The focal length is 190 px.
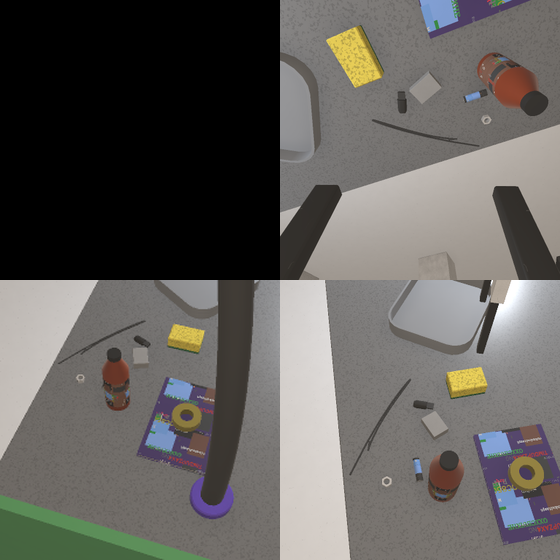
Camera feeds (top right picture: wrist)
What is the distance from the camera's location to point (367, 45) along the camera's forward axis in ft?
1.073

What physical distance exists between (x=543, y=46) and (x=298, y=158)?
57.5 cm

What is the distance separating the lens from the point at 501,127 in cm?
45.9

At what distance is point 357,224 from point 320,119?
1647 millimetres

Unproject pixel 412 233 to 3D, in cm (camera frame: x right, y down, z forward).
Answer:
(-7.0, 94.6, 195.2)

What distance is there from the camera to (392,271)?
246.0cm

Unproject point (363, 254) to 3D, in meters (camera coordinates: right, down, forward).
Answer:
(-0.621, 1.261, 2.161)

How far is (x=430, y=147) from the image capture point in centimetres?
49.0

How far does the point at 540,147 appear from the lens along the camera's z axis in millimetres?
1343

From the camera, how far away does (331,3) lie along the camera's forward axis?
317mm

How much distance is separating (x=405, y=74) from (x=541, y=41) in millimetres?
268

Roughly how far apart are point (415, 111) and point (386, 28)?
16.8 centimetres

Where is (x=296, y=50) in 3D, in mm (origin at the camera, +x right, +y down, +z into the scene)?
(-218, -160, 357)

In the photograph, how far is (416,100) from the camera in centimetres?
41.5

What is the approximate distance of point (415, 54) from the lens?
1.186 feet

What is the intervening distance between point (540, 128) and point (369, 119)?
0.414 m

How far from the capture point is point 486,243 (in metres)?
2.130
